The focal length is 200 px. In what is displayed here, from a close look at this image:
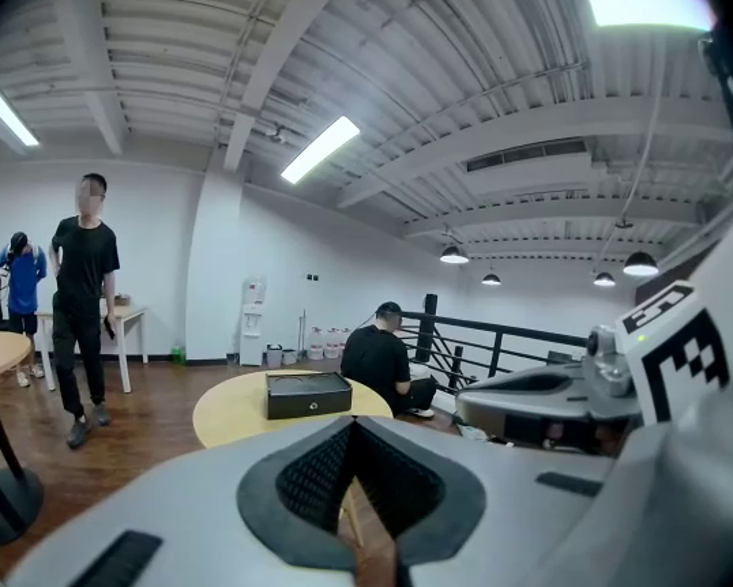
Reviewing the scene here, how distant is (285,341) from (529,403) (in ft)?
11.010

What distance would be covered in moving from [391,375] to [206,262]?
2.578 m

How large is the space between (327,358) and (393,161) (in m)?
3.218

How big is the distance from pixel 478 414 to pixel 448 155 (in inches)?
103.60

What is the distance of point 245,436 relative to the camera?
0.363m

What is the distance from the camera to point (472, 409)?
13.8cm

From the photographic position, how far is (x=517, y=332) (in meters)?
1.635

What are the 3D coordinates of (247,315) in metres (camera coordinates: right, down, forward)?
(-1.584, 0.269, 2.475)

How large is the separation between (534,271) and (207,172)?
741.4cm

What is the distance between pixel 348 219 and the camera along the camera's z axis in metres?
3.838

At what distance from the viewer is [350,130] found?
4.808 ft

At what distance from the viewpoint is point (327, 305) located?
361.4cm

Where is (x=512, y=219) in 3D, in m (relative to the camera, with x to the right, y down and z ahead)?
(2.509, -1.302, 3.106)

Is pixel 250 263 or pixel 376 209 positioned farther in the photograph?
pixel 376 209

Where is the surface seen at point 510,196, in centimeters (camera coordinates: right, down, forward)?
(239.8, -165.3, 297.1)

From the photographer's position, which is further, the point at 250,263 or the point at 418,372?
the point at 250,263

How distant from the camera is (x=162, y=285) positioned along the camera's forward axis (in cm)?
196.5

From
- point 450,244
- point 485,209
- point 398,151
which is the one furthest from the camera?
point 450,244

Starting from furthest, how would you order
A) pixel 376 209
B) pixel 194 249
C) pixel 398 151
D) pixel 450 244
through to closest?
pixel 450 244, pixel 376 209, pixel 398 151, pixel 194 249

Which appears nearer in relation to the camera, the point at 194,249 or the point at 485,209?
the point at 194,249

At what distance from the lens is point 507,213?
3.177 m

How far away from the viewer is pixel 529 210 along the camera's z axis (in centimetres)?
291.7

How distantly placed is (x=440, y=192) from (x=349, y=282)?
2.279m
